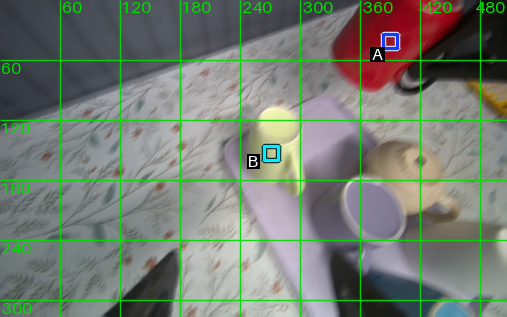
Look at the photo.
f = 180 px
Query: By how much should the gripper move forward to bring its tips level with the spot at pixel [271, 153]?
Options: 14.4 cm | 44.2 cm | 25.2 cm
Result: 14.4 cm
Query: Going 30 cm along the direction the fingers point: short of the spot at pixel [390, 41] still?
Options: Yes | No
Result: No
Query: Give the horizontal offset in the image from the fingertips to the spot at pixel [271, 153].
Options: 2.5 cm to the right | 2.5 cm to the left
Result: 2.5 cm to the right
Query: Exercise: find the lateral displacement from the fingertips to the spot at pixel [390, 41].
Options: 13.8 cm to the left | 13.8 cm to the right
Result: 13.8 cm to the right
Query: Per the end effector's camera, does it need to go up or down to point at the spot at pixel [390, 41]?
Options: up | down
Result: up
